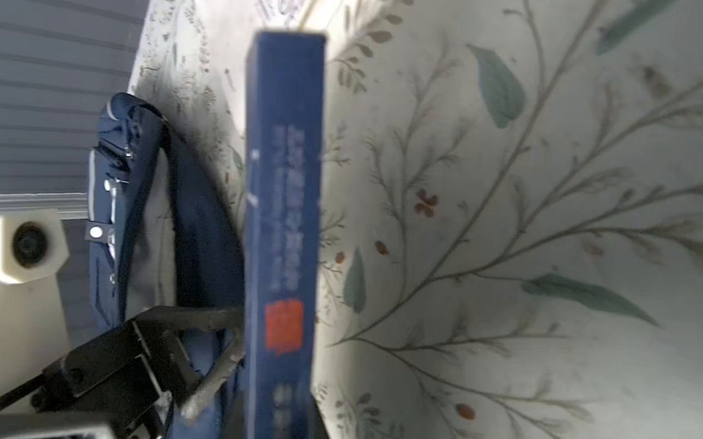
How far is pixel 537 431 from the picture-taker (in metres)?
0.150

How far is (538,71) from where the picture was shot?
0.461 ft

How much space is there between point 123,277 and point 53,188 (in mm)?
739

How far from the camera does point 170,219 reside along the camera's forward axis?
0.286 meters

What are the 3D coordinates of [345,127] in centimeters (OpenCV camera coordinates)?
(-0.5, -4.7, 20.8)

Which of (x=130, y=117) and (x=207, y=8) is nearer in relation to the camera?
(x=207, y=8)

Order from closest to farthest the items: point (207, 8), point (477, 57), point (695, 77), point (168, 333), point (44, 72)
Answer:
point (695, 77) < point (477, 57) < point (168, 333) < point (207, 8) < point (44, 72)

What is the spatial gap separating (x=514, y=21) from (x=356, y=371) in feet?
0.548

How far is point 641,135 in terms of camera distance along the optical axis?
12.4 cm

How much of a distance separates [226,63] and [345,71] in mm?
118

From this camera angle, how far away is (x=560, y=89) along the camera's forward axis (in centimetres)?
13.6

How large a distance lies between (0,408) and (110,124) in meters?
0.382

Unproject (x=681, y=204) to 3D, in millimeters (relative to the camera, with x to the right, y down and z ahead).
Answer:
(84, -4, 119)

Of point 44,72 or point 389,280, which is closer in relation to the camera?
point 389,280

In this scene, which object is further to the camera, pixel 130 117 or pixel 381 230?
pixel 130 117

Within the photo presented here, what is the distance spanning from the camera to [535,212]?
0.474ft

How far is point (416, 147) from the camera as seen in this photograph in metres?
0.177

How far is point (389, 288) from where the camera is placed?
193 mm

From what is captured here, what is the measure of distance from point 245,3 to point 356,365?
22.9 cm

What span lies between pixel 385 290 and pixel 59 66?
657 millimetres

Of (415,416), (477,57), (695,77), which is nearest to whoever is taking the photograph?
(695,77)

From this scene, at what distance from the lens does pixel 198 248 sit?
291 mm

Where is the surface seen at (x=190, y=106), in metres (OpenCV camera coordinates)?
(-0.171, -0.112, 0.374)
